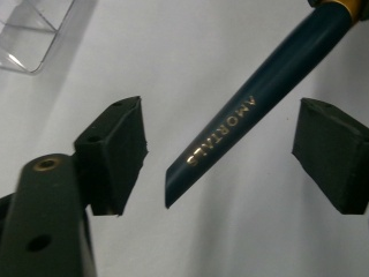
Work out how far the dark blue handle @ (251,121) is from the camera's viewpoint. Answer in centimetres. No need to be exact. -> 9 centimetres.
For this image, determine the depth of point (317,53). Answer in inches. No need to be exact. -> 4 inches.
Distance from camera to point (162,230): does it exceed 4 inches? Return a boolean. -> True
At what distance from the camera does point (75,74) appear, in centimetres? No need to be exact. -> 21 centimetres.
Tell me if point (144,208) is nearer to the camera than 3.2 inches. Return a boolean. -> False
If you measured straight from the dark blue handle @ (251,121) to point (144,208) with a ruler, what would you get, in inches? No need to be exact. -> 4 inches.
